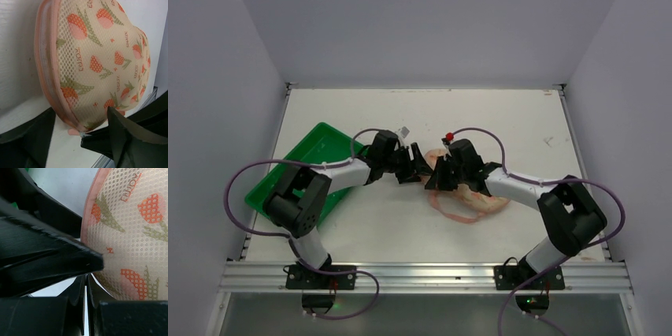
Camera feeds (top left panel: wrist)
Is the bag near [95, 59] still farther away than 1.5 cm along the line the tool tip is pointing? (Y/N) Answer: Y
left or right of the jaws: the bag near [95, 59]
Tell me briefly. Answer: Right, as far as I can tell.
